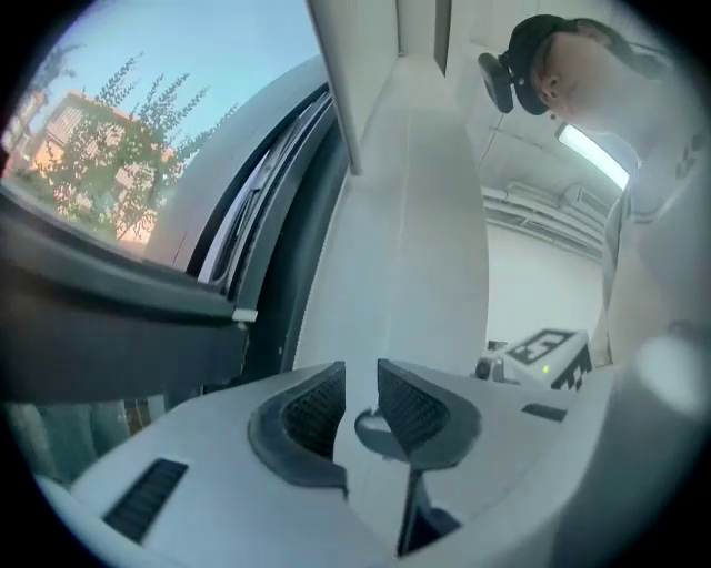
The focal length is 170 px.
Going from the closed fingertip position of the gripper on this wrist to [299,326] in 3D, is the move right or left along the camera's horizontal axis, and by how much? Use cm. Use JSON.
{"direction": "left", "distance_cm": 7.6}

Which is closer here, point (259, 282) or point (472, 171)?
point (259, 282)

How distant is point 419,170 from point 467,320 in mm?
239

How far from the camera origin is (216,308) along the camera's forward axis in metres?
0.119

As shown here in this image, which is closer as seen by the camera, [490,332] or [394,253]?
[394,253]

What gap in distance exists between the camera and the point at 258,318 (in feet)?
0.597

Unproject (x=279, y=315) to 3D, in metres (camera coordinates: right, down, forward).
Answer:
(-0.090, 0.038, 0.181)

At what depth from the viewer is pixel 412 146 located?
0.250 meters

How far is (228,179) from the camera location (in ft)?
0.592

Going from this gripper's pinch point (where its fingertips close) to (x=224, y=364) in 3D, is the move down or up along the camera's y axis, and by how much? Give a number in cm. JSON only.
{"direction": "down", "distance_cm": 3.7}

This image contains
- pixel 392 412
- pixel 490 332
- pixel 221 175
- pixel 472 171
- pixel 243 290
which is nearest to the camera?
pixel 392 412

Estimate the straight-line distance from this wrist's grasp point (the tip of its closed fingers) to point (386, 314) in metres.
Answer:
0.088

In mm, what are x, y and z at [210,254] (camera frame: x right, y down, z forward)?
(-231, -44, 213)

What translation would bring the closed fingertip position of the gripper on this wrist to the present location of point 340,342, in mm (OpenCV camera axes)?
(-28, 19, 84)

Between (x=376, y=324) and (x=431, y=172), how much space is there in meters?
0.253

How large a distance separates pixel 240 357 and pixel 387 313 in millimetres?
185

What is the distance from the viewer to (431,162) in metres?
0.236

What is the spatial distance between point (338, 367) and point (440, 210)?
0.234 m

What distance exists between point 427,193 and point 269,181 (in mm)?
219

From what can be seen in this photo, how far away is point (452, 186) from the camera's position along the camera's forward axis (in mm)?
219

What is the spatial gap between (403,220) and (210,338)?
0.872ft

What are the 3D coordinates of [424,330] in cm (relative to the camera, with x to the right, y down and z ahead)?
(7.8, 5.5, 18.1)

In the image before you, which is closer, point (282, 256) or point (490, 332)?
point (282, 256)

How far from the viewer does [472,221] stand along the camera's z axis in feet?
0.659

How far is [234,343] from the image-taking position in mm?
158

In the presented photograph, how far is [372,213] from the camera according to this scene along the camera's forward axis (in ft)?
0.753

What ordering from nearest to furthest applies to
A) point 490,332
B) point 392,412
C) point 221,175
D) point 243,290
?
point 392,412
point 243,290
point 221,175
point 490,332
